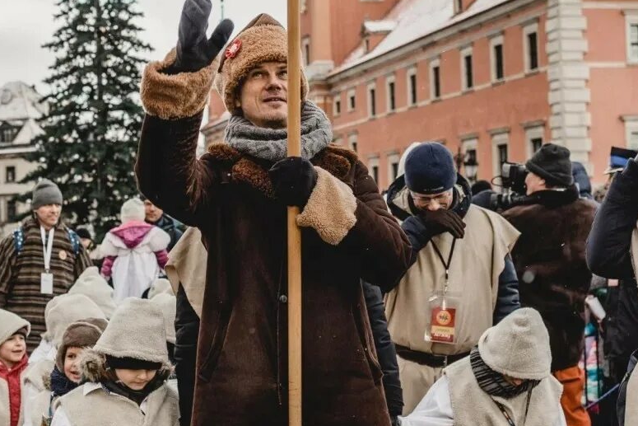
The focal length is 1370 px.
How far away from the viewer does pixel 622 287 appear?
4.96 m

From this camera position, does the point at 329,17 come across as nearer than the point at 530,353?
No

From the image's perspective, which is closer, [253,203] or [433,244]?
[253,203]

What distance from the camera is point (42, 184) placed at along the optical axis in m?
10.3

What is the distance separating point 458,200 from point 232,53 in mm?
2721

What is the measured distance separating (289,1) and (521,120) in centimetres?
4746

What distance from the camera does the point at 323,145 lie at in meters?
4.38

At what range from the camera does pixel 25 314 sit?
989 centimetres

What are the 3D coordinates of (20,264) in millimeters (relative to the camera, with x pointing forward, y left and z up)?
(9858, 2165, -371)

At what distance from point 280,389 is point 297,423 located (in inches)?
4.7

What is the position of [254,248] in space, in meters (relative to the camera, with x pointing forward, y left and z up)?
(4.23, 0.20, -0.11)

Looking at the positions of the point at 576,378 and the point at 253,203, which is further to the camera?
the point at 576,378

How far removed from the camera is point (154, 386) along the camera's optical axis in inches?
210

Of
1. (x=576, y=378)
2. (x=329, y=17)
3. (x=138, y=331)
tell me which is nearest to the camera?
(x=138, y=331)

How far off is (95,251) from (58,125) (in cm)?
2453

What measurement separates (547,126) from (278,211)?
45476 mm

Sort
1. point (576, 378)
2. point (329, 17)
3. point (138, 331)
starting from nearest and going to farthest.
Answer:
point (138, 331)
point (576, 378)
point (329, 17)

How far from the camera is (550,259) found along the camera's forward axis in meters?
8.17

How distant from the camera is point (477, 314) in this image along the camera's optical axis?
6.69 m

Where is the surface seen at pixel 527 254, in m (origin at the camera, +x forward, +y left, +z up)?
(8.24, -1.23, -0.24)

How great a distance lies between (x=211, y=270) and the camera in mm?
4298

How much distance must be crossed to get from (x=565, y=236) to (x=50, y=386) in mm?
3373

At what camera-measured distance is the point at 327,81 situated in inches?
2881
